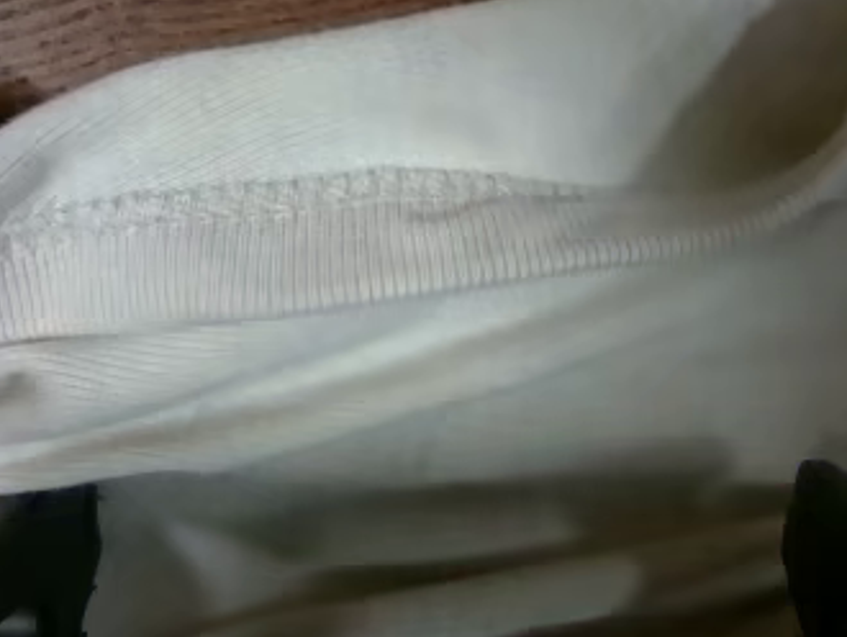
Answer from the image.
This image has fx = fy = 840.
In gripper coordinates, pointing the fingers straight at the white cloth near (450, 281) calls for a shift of 0.1 cm to the right and 2.3 cm up.
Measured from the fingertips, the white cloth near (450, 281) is 2.5 cm away.
